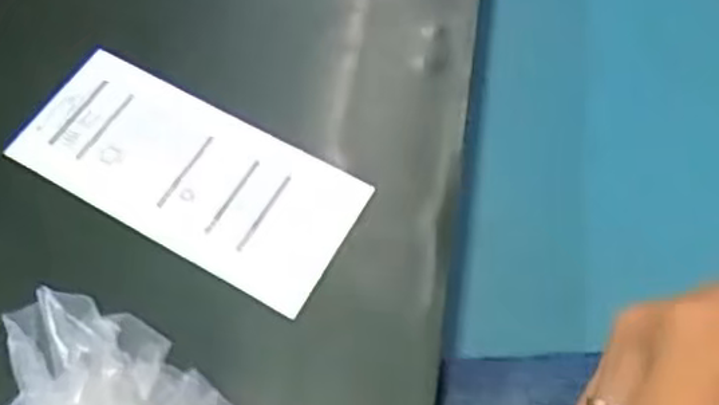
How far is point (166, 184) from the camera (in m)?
0.311
